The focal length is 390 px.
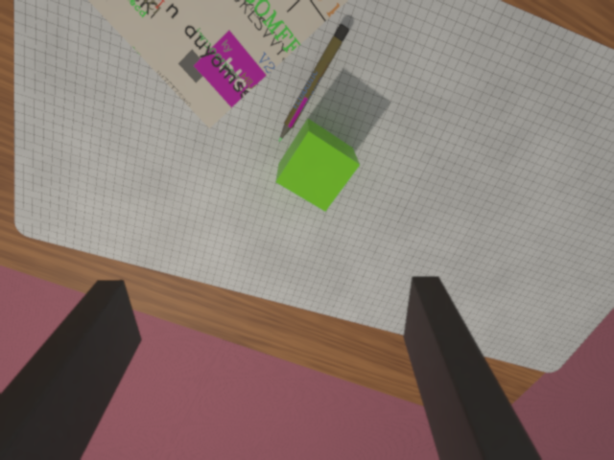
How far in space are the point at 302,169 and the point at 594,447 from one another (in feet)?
7.891

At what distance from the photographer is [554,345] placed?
0.514 metres

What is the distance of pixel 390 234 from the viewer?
17.03 inches

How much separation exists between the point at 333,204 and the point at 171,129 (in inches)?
7.00

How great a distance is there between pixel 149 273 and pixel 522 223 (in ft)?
1.393

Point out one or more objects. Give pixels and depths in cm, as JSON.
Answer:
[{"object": "cube", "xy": [317, 166], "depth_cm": 33.9}, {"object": "pen", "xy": [315, 79], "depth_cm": 34.7}]

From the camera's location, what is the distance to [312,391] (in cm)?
171.2

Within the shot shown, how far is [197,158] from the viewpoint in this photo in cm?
39.0

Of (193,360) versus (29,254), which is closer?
(29,254)

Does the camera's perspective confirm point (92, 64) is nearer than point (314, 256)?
Yes

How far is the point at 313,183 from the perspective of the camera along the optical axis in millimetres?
346

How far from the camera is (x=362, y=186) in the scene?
406 mm

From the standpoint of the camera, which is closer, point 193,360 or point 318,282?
point 318,282

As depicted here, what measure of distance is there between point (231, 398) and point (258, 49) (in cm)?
167.5

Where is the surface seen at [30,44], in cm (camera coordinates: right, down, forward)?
(-24.1, -16.2, 34.0)

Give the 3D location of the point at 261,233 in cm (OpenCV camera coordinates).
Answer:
(-5.0, 0.4, 43.0)

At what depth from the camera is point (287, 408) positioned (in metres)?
1.762

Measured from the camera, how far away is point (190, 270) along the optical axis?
0.451m
